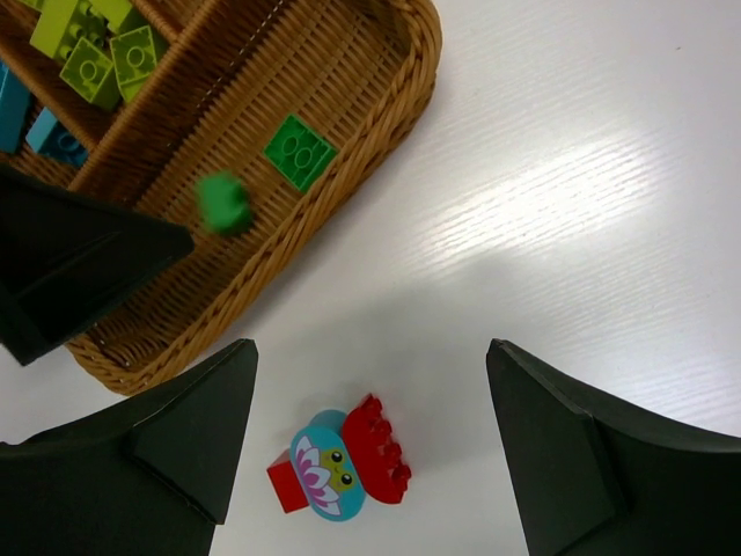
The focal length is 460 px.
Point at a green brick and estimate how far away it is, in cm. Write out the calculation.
Location: (296, 151)
Edge pixels: (282, 173), (315, 133)
Span in pixels = sqrt((315 - 282)**2 + (173 - 133)**2) = 52 px
True span ~ 3.2 cm
Distance from the camera = focal length * true span / span in pixels = 460 * 3.2 / 52 = 28.3 cm
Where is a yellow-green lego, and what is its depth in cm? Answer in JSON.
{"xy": [67, 22], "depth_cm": 29.4}
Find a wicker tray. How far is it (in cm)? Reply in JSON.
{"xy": [349, 64], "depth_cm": 28.9}
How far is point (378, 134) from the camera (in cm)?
23.3
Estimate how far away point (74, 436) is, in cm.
7.5
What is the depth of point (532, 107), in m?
0.27
